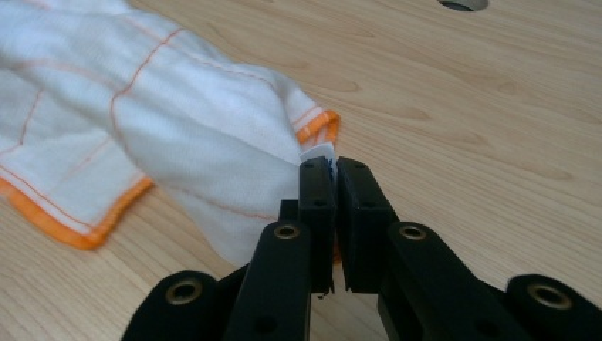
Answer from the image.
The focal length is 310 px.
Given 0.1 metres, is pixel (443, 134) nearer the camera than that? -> nope
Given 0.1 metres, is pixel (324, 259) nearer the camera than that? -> yep
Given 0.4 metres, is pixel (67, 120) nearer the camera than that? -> yep
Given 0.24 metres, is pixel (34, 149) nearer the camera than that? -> yep
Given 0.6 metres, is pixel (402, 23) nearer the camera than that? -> yep
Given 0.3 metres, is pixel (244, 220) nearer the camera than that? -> yep
